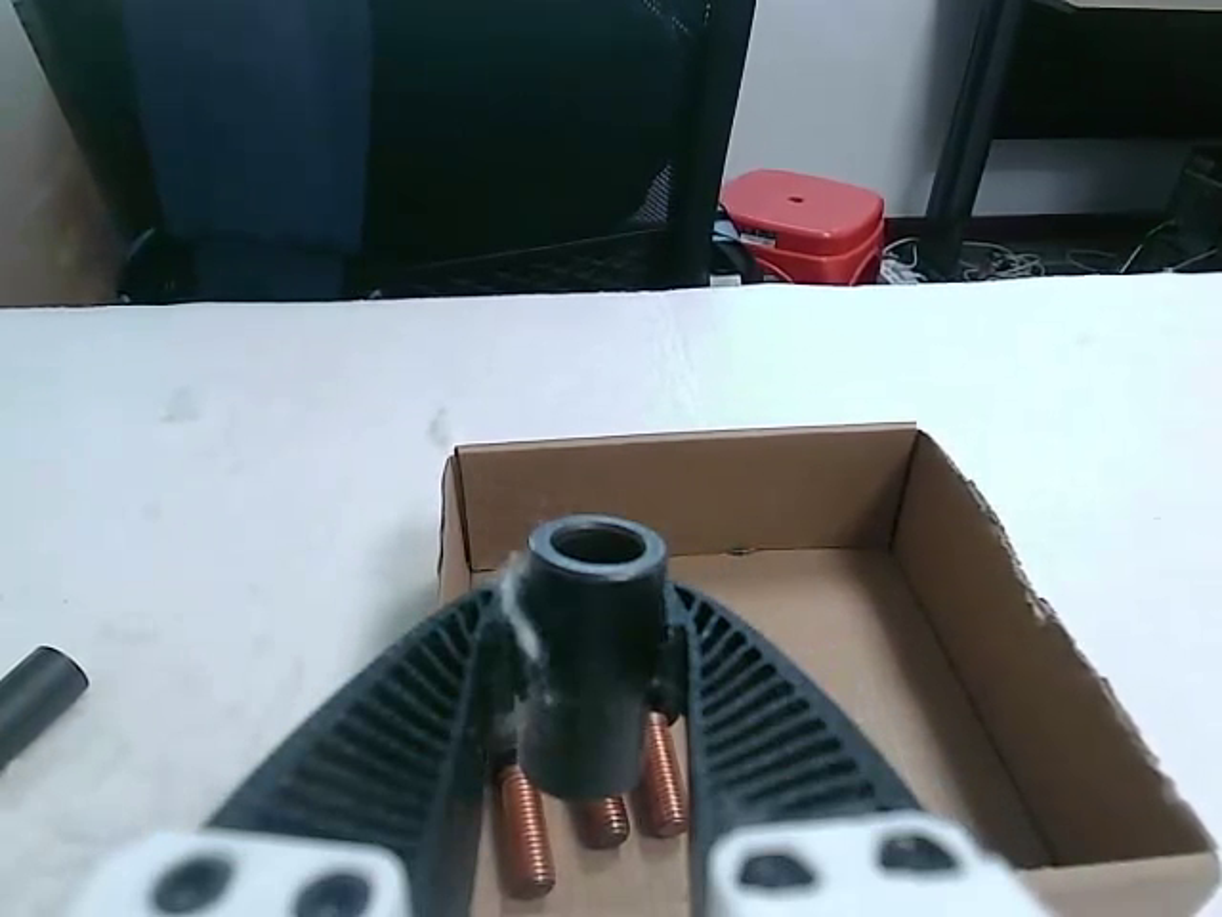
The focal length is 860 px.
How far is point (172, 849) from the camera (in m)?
0.07
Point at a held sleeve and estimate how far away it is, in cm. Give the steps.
Location: (589, 648)
Edges: (584, 514), (584, 801)
Apparent size = 801 - 514 = 287 px
True size: about 4.2 cm
Depth = focal length * true size / apparent size = 860 * 4.2 / 287 = 12.6 cm
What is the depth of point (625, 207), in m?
0.64
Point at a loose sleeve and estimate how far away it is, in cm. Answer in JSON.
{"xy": [33, 696], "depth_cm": 22.8}
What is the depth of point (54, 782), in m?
0.22
